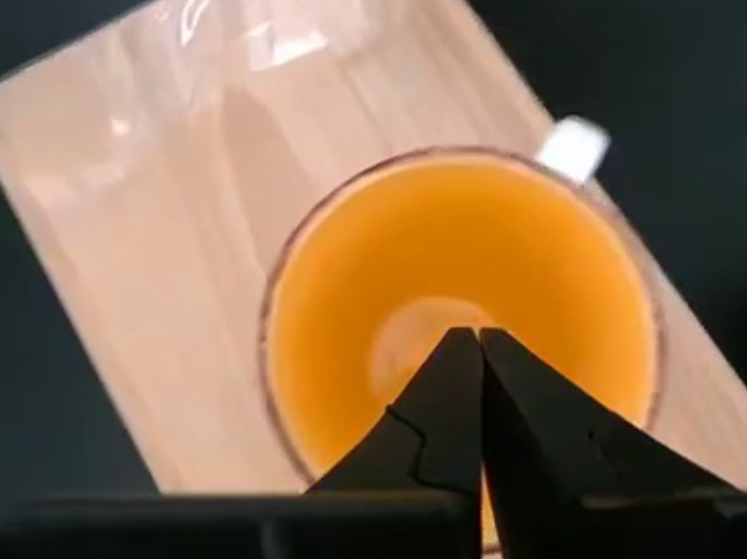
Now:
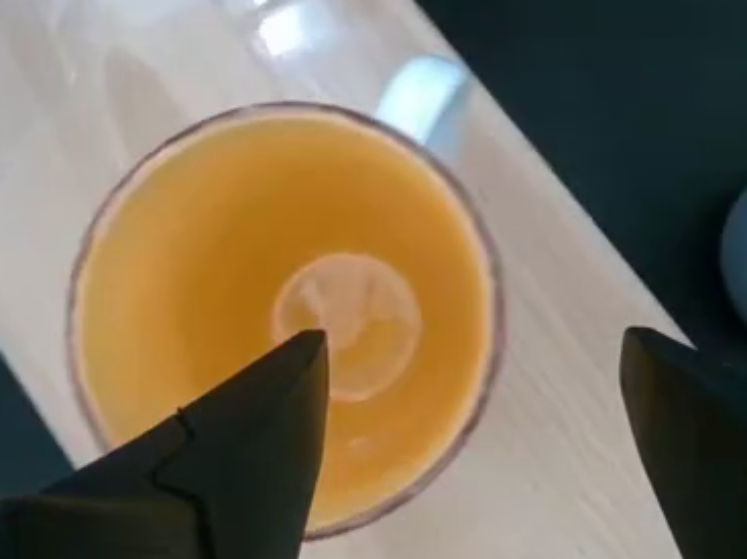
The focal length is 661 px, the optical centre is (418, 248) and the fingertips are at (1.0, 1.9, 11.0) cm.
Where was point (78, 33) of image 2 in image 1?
[201, 71]
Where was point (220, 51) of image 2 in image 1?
[333, 100]
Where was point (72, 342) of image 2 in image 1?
[263, 347]
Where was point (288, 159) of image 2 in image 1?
[444, 200]
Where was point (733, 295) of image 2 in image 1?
out of view
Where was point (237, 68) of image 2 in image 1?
[347, 116]
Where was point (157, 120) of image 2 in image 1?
[272, 163]
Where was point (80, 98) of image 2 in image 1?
[197, 134]
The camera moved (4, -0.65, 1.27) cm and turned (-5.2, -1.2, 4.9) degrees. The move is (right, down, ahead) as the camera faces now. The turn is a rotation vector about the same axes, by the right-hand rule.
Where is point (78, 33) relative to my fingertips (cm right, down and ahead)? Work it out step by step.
Same point in image 1: (201, 71)
Lens distortion: small
With the camera's turn undone = (201, 71) rotated by (5.2, 1.2, -4.9) degrees = (193, 26)
Disparity in x = 193 - 78 = 115 px
Pixels from centre = 193 - 418 = -225 px
Depth = (focal length · move right - pixels from centre · move ahead) / disparity = (661 · 4 - (-225) · 1.27) / 115 = (2644 - (-285.75)) / 115 = 2929.75 / 115 = 25.5 cm
Right of the camera ≈ -13.3 cm
Down from the camera ≈ -8.4 cm
From the fingertips = (right, down, depth) - fingertips = (-13.3, -8.4, 25.5) - (1.0, 1.9, 11.0) = (-14.3, -10.3, 14.5) cm
Between the fingers? no
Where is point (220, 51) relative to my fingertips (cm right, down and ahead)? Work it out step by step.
Same point in image 1: (333, 100)
Lens distortion: small
With the camera's turn undone = (333, 100) rotated by (5.2, 1.2, -4.9) degrees = (330, 44)
Disparity in x = 330 - 220 = 110 px
Pixels from centre = 330 - 418 = -88 px
Depth = (focal length · move right - pixels from centre · move ahead) / disparity = (661 · 4 - (-88) · 1.27) / 110 = (2644 - (-111.76)) / 110 = 2755.76 / 110 = 25.1 cm
Right of the camera = (x - centre x) · depth / focal length = (220 - 418) · 25.1 / 661 = -7.5 cm
Down from the camera = (y - centre y) · depth / focal length = (51 - 248) · 25.1 / 661 = -7.5 cm
From the fingertips = (right, down, depth) - fingertips = (-7.5, -7.5, 25.1) - (1.0, 1.9, 11.0) = (-8.5, -9.4, 14.1) cm
Between the fingers? no
